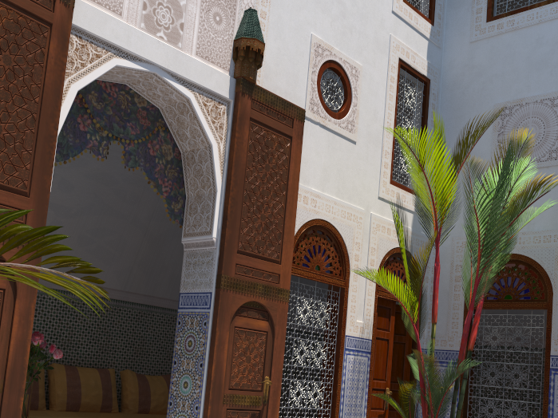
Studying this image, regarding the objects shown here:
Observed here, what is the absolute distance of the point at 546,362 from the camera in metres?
4.80

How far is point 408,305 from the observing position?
4081 millimetres

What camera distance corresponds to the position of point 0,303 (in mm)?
2813

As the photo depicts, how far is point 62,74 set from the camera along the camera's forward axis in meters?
3.17

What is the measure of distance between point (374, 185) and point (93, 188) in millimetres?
2454

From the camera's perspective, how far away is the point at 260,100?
415cm

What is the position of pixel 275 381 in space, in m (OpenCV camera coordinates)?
(-0.02, 1.01, 4.02)

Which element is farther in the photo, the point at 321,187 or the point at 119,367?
the point at 119,367

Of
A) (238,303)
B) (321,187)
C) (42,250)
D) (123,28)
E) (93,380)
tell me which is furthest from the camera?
(93,380)

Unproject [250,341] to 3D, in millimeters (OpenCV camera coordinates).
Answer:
(-162, 749, 3918)

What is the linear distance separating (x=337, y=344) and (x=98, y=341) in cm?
231

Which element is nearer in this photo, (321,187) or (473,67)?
(321,187)

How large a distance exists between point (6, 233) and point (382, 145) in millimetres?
3513

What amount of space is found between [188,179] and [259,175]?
1.33ft

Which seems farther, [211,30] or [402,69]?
[402,69]

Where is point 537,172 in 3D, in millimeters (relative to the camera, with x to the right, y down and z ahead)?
(1843, -247, 5197)

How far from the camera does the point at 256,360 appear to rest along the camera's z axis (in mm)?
3943

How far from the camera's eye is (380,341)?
5041mm

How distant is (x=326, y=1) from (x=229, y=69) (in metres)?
1.12

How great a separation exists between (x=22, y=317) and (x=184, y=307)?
119 cm

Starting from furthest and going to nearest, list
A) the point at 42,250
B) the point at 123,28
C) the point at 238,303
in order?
the point at 238,303 > the point at 123,28 > the point at 42,250

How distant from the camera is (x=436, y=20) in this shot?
5936 mm

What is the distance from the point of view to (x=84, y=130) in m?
3.64
